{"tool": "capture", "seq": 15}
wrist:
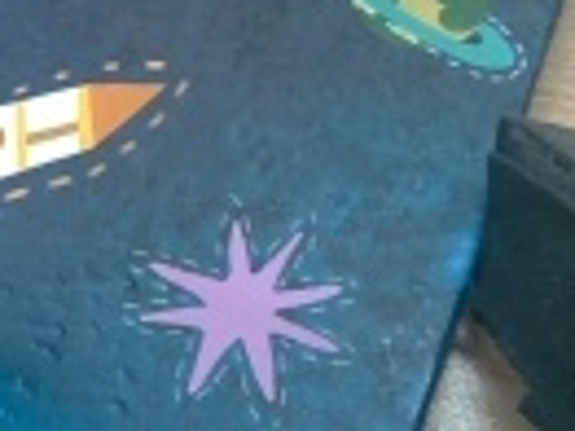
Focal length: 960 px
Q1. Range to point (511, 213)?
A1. 0.092 m

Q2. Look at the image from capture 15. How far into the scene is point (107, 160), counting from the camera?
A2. 0.121 m

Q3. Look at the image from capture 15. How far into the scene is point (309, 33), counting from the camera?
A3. 0.127 m

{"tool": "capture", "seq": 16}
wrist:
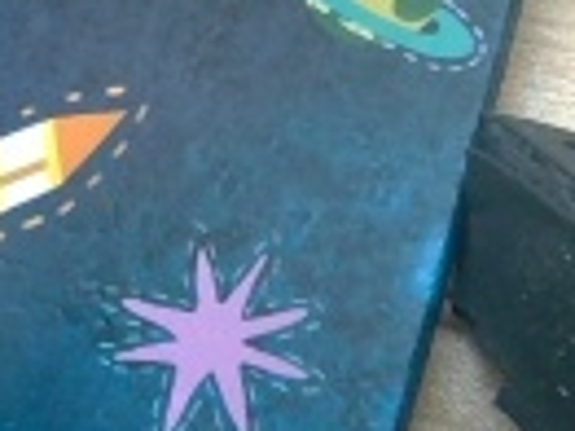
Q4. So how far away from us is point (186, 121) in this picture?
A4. 0.111 m

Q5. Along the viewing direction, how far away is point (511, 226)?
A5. 0.090 m

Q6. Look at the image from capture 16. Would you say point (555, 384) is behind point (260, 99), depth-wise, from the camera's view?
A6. No

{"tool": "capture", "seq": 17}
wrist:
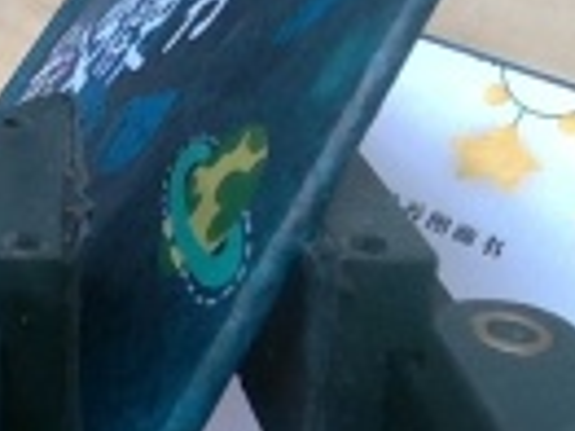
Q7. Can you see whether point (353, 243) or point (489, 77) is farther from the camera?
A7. Point (489, 77)

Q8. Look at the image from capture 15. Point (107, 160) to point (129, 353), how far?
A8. 0.026 m

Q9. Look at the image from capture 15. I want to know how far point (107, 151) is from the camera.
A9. 0.122 m

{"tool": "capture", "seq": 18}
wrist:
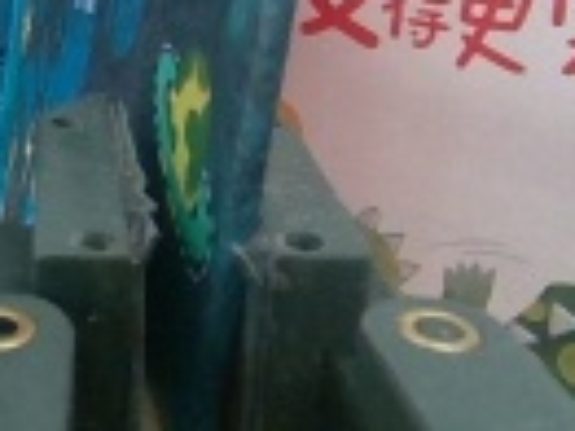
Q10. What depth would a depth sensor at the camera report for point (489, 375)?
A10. 0.072 m

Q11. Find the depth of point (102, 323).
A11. 0.080 m

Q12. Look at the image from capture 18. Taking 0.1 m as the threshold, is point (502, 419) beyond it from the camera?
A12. No

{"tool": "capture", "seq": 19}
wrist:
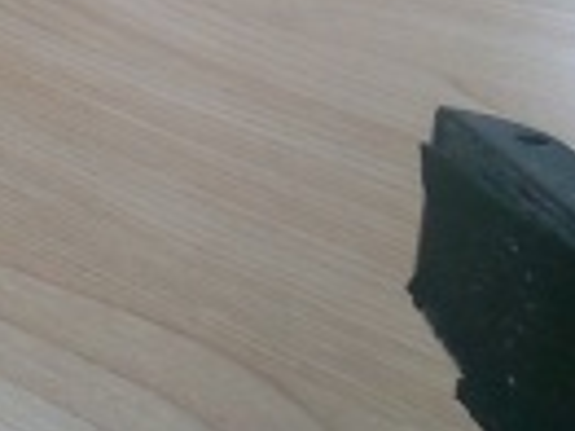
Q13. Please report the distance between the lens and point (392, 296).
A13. 0.195 m

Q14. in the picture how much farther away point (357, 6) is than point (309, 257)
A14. 0.063 m

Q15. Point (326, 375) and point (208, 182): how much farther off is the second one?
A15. 0.031 m

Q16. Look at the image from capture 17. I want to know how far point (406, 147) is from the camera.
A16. 0.271 m

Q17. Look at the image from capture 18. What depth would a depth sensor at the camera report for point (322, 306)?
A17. 0.078 m

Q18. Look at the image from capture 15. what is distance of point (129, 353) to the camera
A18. 0.111 m

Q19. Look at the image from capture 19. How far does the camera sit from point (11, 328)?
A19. 0.179 m

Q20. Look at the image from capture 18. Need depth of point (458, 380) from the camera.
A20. 0.071 m

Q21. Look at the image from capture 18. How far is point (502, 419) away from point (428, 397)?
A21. 0.005 m

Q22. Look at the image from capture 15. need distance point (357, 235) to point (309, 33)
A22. 0.029 m

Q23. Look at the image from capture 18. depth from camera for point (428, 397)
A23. 0.069 m

